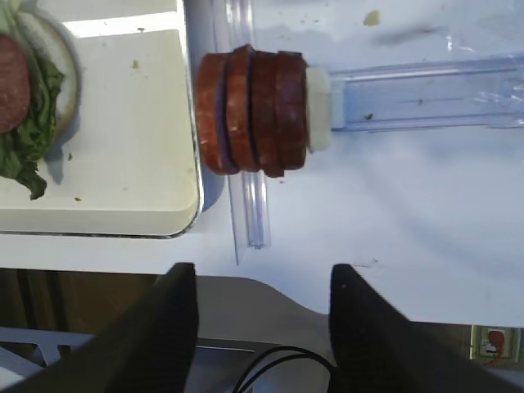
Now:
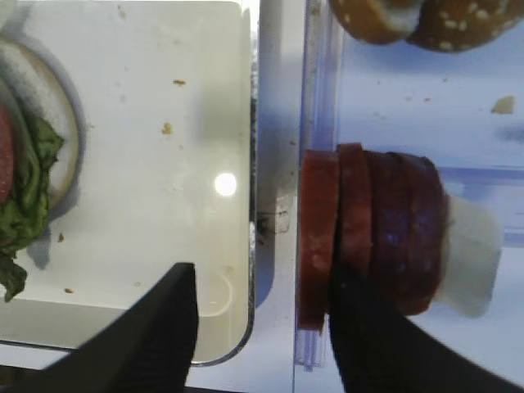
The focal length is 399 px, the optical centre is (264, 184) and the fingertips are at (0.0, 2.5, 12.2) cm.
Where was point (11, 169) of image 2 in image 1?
[29, 94]
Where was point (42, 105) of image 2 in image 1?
[48, 51]
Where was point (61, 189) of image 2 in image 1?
[65, 114]
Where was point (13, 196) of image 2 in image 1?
[31, 117]
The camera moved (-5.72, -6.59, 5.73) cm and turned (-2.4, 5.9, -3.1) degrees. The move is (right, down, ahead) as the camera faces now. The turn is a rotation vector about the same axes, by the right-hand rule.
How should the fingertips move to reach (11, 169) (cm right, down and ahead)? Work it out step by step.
Match in image 1: (29, 94)
Lens distortion: small
Corrected for the turn = (29, 94) rotated by (2.4, -5.9, 3.1) degrees = (-27, 54)
Parallax in y = 54 - 169 = -115 px
Pixels from centre = 54 - 184 = -130 px
Depth = (focal length · move down - pixels from centre · move ahead) / parallax = (399 · (-6.59) - (-130) · 5.73) / (-115) = (-2629.41 - (-744.9)) / (-115) = -1884.51 / (-115) = 16.4 cm
Right of the camera = (x - centre x) · depth / focal length = (11 - 264) · 16.4 / 399 = -10.4 cm
Down from the camera = (y - centre y) · depth / focal length = (169 - 184) · 16.4 / 399 = -0.6 cm
Offset = (right, down, depth) - fingertips = (-10.4, -0.6, 16.4) - (0.0, 2.5, 12.2) = (-10.4, -3.1, 4.2) cm
Between the fingers? no
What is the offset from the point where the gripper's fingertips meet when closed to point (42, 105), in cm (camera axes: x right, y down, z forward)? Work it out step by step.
Match in image 1: (48, 51)
Lens distortion: small
Corrected for the turn = (48, 51) rotated by (2.4, -5.9, 3.1) degrees = (-4, 9)
Parallax in y = 9 - 105 = -96 px
Pixels from centre = 9 - 184 = -175 px
Depth = (focal length · move down - pixels from centre · move ahead) / parallax = (399 · (-6.59) - (-175) · 5.73) / (-96) = (-2629.41 - (-1002.75)) / (-96) = -1626.66 / (-96) = 16.9 cm
Right of the camera = (x - centre x) · depth / focal length = (42 - 264) · 16.9 / 399 = -9.4 cm
Down from the camera = (y - centre y) · depth / focal length = (105 - 184) · 16.9 / 399 = -3.3 cm
Offset = (right, down, depth) - fingertips = (-9.4, -3.3, 16.9) - (0.0, 2.5, 12.2) = (-9.4, -5.8, 4.7) cm
Between the fingers? no
